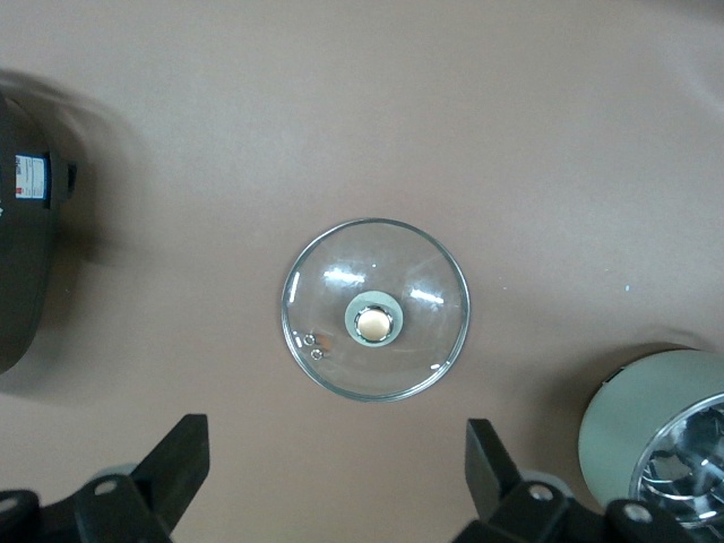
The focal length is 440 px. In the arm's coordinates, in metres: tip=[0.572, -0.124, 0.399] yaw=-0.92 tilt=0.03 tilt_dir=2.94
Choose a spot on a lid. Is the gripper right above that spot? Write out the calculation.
Lid: at (376, 304)
Going straight down, the gripper lands at: (364, 294)
Gap right in the image ≈ 0.014 m
Gap up in the image ≈ -0.011 m
Image right, in the arm's axes = (cos(yaw), sin(yaw)) = (cos(-0.92), sin(-0.92)) = (0.606, -0.796)
Image up, in the arm's axes = (-sin(yaw), cos(yaw)) = (0.796, 0.606)
Move = gap right * image right + gap up * image up = 0.014 * (0.606, -0.796) + (-0.011) * (0.796, 0.606) = (0.000, -0.018) m
Target = tip + move = (0.572, -0.124) + (0.000, -0.018) = (0.572, -0.142) m
Length of the move = sqrt(0.000^2 + (-0.018)^2) = 0.018 m
Lined up (within 0.02 m)? 0.018 < 0.02, so yes
